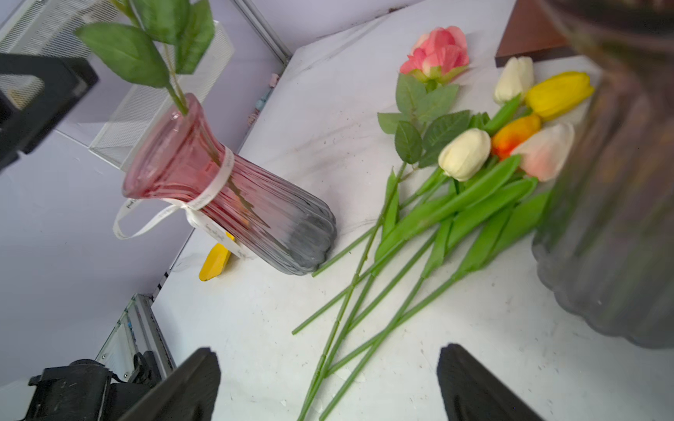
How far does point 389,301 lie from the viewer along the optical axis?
272mm

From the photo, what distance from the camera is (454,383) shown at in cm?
8.7

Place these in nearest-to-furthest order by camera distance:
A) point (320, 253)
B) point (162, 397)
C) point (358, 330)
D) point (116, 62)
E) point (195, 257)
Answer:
point (162, 397) < point (116, 62) < point (358, 330) < point (320, 253) < point (195, 257)

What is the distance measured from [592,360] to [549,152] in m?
0.138

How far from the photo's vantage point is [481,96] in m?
0.317

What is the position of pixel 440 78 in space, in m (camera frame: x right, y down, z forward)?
(0.128, -0.155, 0.334)

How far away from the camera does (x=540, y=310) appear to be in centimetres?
20.4

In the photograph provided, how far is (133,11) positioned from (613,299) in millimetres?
314

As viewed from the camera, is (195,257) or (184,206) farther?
(195,257)

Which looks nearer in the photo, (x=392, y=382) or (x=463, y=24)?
(x=392, y=382)

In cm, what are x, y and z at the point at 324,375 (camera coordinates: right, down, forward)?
(-1.3, 16.1, 27.1)

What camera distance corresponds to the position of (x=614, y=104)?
84 mm

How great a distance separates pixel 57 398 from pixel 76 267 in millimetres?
335

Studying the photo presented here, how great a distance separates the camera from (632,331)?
5.82 inches

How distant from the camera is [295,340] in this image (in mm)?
315

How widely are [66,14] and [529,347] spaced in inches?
26.89

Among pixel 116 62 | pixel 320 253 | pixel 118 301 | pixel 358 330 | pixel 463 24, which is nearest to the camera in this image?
pixel 116 62

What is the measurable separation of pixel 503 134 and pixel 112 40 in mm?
305

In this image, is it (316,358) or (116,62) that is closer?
(116,62)

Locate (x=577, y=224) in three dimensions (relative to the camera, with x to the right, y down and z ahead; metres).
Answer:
(0.110, 0.006, 0.125)

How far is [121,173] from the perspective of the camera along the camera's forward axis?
558 mm

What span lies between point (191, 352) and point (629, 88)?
0.530 metres

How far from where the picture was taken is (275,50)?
75.8cm
